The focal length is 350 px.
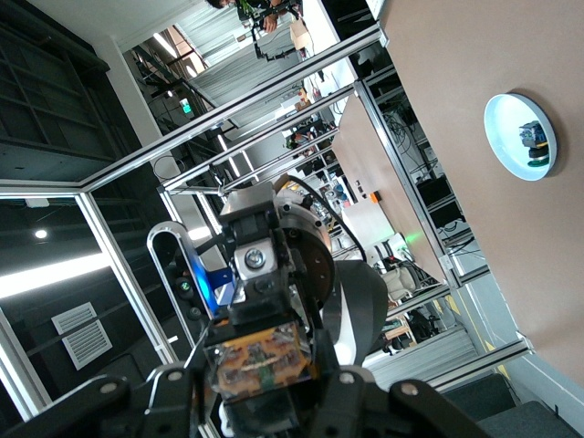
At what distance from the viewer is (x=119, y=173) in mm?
1237

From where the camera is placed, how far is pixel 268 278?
154 millimetres

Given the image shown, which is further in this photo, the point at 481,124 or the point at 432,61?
the point at 432,61

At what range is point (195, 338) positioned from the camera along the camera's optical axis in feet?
0.738

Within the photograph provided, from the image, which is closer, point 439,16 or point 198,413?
point 198,413

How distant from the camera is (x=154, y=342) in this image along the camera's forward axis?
1.260 meters

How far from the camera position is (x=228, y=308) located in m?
0.145

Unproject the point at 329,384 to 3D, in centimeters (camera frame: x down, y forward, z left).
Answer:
(5.2, 11.2, -1.1)

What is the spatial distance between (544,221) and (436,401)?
0.826 m

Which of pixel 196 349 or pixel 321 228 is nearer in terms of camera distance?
pixel 196 349

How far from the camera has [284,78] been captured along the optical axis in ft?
3.838

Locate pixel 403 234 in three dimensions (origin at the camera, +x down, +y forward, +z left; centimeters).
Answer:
(9.9, 241.3, -74.8)

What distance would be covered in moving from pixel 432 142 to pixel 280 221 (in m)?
1.049

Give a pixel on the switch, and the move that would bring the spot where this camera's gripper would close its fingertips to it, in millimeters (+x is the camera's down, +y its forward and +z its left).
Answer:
[536, 142], offset (-201, 470, -449)

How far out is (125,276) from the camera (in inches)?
48.95

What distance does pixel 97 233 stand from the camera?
4.070ft

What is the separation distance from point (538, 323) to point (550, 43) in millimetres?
815

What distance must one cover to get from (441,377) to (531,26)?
1091mm
